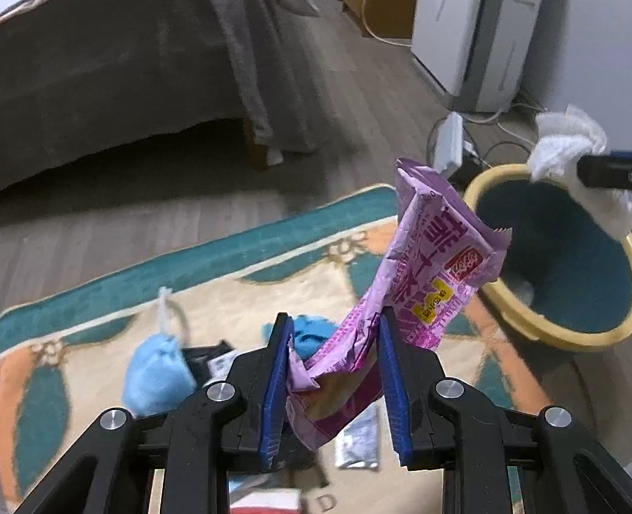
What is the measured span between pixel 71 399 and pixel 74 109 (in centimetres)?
59.3

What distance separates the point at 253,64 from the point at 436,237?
55.6 centimetres

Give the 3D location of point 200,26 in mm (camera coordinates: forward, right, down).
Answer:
(517, -209, -394)

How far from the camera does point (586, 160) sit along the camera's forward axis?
0.483ft

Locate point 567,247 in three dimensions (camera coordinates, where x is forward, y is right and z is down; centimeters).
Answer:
(43.5, 36.3, -0.7)

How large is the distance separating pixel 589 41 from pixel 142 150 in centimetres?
122.1

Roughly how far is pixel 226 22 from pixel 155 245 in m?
0.431

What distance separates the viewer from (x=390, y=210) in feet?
1.276

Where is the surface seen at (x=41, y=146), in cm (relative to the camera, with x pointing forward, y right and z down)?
(61.8, -62.7, -23.2)

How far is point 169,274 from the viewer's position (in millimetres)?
338

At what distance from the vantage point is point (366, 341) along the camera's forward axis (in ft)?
0.368

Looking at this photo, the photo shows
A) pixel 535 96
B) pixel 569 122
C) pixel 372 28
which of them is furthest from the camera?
pixel 372 28

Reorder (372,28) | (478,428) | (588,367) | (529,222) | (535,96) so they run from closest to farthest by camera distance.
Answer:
(478,428)
(529,222)
(588,367)
(535,96)
(372,28)

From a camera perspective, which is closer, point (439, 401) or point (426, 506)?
point (439, 401)

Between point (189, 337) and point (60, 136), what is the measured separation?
0.628 meters

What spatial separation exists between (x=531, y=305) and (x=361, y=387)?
514mm

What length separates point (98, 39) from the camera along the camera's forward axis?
1.629 feet

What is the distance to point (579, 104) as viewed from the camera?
0.730 meters

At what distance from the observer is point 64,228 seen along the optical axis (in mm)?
689

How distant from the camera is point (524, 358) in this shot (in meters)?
0.321

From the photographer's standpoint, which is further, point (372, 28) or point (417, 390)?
point (372, 28)

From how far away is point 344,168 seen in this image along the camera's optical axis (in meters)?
0.799

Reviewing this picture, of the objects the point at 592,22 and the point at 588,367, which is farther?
the point at 592,22
